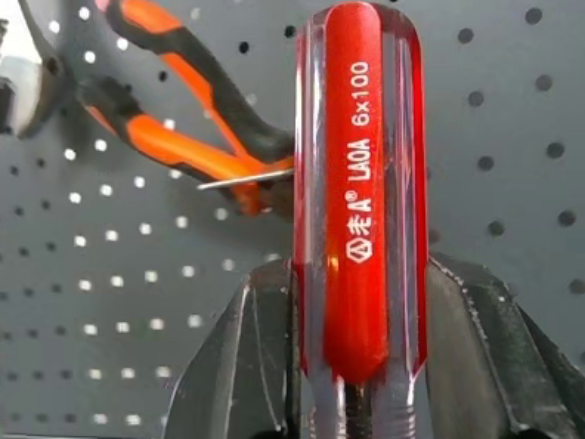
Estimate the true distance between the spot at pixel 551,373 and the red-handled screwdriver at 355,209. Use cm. 3.9 cm
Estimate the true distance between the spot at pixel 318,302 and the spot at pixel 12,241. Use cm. 31.3 cm
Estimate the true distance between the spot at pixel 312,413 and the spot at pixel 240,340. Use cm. 2.3 cm
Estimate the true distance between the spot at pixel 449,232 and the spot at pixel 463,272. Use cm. 13.4 cm
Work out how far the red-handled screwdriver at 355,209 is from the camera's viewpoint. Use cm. 9.5 cm
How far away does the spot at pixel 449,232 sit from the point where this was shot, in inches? 8.9 in
